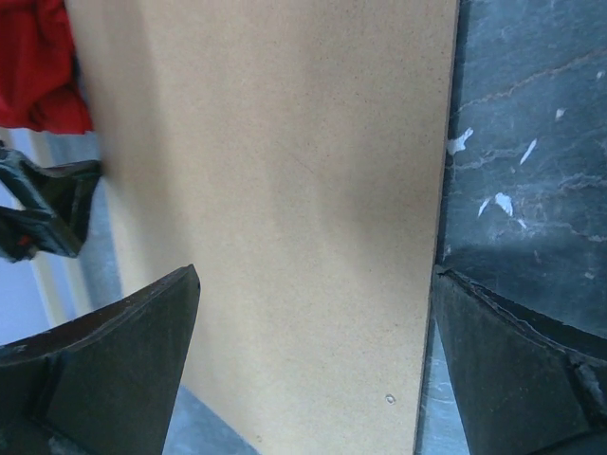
Of point (x=530, y=386) and point (x=258, y=136), the one farther from the camera is point (x=258, y=136).
The photo places point (x=260, y=230) at a depth of 221 millimetres.
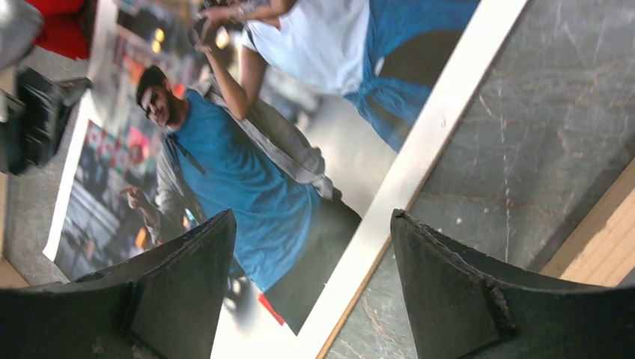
Of point (x=70, y=90) and point (x=105, y=159), the one farther from the camera is point (x=105, y=159).
The photo places point (x=123, y=275) at a depth of 75 millimetres.
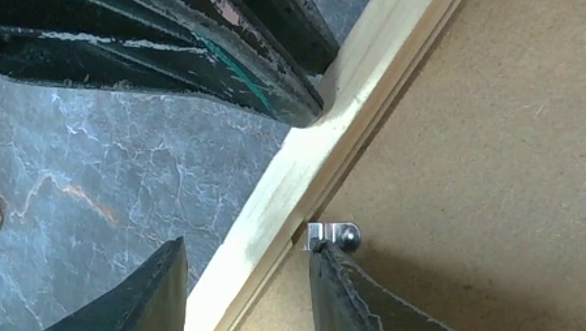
Of point (x=8, y=55) and point (x=291, y=194), the one farther from the camera is point (x=291, y=194).
The photo places point (x=293, y=170) at a depth of 150 millimetres.
